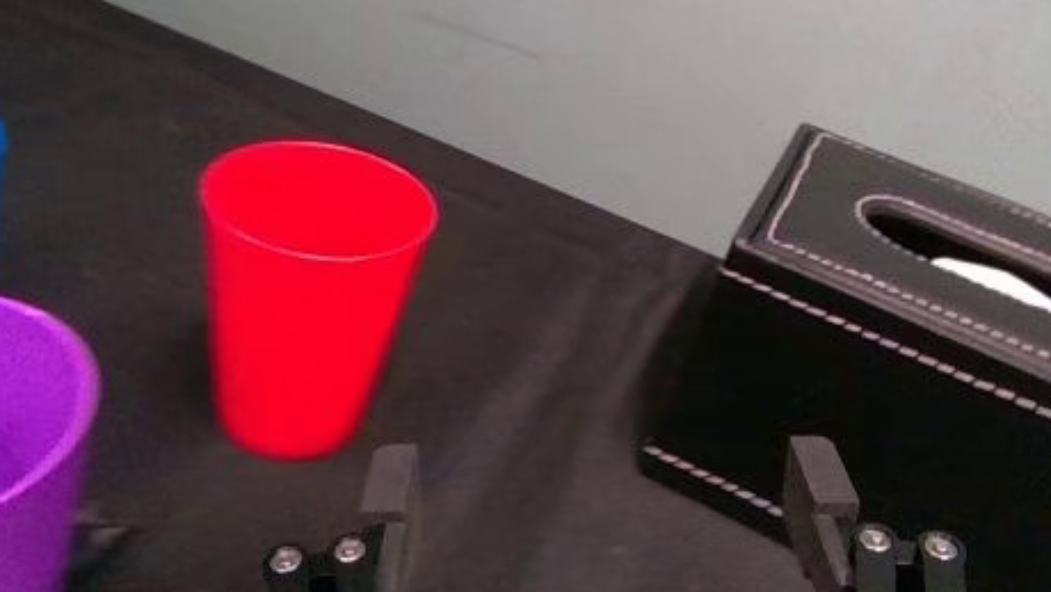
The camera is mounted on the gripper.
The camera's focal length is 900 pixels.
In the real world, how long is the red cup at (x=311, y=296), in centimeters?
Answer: Estimated 9.4 centimeters.
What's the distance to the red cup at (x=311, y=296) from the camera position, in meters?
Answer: 0.232 meters, roughly.
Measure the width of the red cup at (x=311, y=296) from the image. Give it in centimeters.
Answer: Something like 5.6 centimeters.
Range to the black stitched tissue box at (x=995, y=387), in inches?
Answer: I'd say 9.6 inches.
